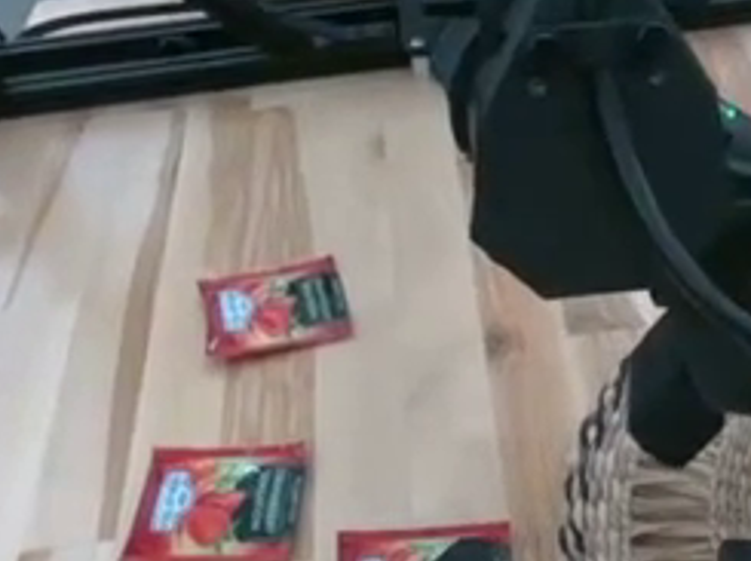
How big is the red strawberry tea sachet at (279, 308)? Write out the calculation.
Real size ≈ 7.3 cm
Opposite edges: (208, 322), (343, 296)
Size in the image = √((343 − 208)² + (322 − 296)²) = 137 px
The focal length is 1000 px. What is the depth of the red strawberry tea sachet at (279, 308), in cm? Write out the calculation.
Distance = focal length × real size / size in the image = 1000 × 7.3 / 137 = 53.3 cm
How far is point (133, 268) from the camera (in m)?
0.57
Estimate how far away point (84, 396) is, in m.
0.51
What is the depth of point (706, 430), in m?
0.37
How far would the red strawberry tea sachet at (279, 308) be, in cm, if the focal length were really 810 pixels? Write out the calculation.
Distance = focal length × real size / size in the image = 810 × 7.3 / 137 = 43.2 cm
